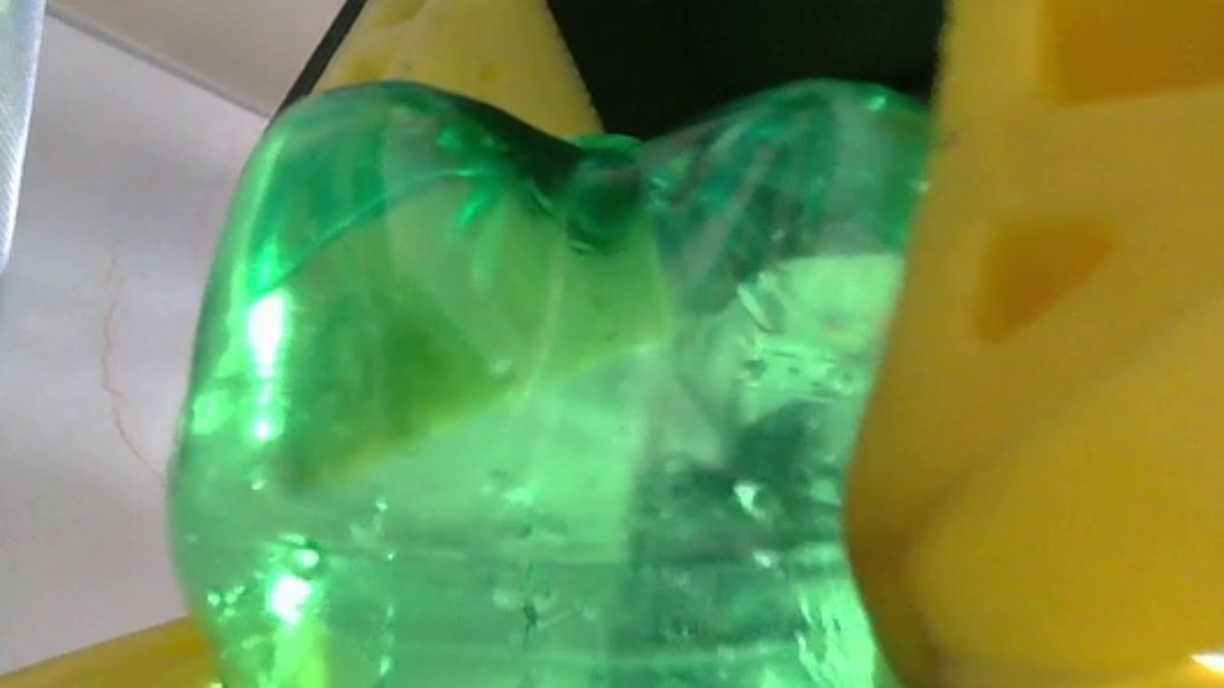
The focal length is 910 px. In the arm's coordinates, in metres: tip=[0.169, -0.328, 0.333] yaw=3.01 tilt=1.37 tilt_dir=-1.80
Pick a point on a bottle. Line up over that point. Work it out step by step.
Bottle: pixel (536, 511)
Going straight down, the gripper lands at: (598, 639)
Error right in the image ≈ -0.017 m
Error up in the image ≈ -0.009 m, after correcting for the viewing angle (in raw pixels, the point is above the landing spot)
Image right, in the arm's axes = (cos(yaw), sin(yaw)) = (cos(3.01), sin(3.01)) = (-0.991, 0.131)
Image up, in the arm's axes = (-sin(yaw), cos(yaw)) = (-0.131, -0.991)
Move = error right * image right + error up * image up = -0.017 * (-0.991, 0.131) + (-0.009) * (-0.131, -0.991) = (0.018, 0.007) m
Goal = tip + move = (0.169, -0.328) + (0.018, 0.007) = (0.187, -0.321) m
Length of the move = sqrt(0.018^2 + 0.007^2) = 0.019 m
Lined up before the move (within 0.02 m)? 0.019 < 0.02, so yes
